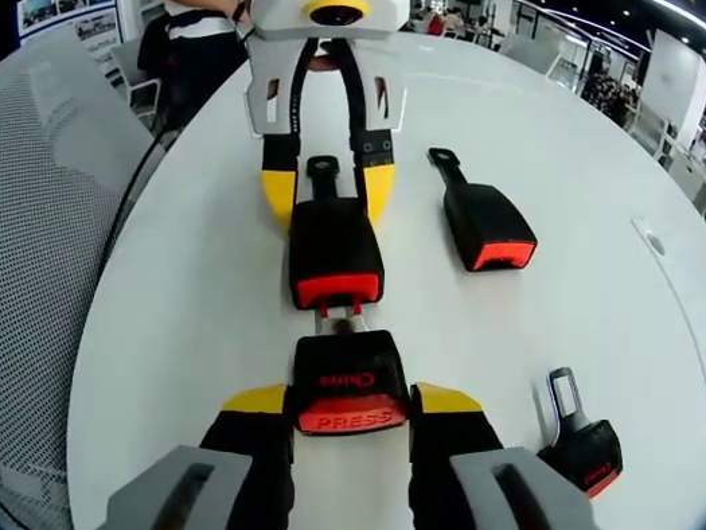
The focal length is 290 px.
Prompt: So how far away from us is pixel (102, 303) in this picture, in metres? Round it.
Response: Around 0.15m

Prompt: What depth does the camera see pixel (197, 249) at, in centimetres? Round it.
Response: Around 18cm

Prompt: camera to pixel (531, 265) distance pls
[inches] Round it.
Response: Around 7in

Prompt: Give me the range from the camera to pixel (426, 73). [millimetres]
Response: Around 495mm

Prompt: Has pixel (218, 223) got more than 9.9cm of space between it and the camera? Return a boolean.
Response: True

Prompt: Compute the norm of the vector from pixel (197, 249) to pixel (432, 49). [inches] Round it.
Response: Around 40in

